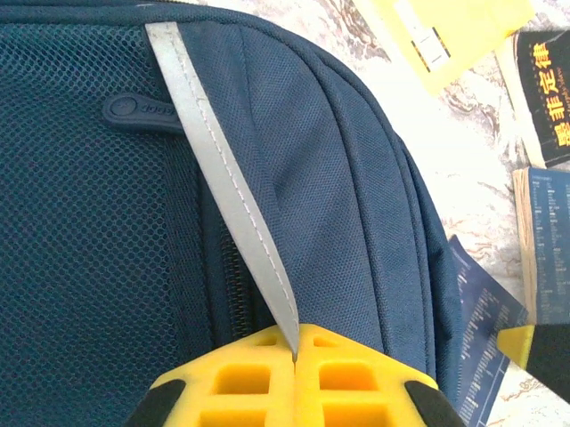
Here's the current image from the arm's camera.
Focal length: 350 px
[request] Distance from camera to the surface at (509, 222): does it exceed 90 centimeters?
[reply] no
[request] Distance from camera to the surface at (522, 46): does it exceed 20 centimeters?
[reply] yes
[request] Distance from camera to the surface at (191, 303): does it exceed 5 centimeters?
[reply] yes
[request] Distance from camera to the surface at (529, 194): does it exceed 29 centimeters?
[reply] yes
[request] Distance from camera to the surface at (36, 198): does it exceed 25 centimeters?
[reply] no
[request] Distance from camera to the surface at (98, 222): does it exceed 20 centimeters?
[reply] no
